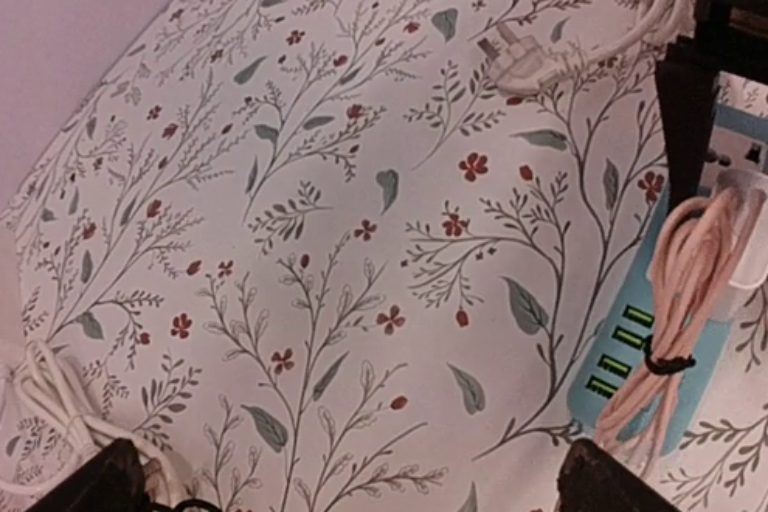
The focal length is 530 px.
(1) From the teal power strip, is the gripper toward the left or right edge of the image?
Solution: left
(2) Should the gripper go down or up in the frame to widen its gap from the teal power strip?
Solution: down
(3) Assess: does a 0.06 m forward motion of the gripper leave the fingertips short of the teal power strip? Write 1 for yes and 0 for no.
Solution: 1
